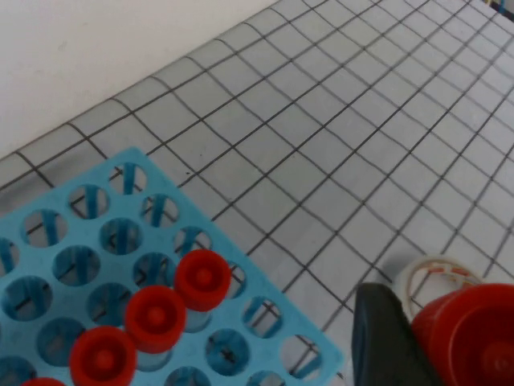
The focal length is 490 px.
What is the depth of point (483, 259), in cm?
44.2
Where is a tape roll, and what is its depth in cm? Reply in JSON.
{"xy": [445, 265], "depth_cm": 41.6}
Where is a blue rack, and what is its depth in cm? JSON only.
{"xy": [75, 257], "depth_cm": 30.6}
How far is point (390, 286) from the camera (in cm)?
39.9
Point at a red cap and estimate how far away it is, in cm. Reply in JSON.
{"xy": [202, 273], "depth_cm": 24.8}
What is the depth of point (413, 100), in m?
0.556
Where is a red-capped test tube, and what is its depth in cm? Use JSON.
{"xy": [156, 310], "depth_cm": 23.0}
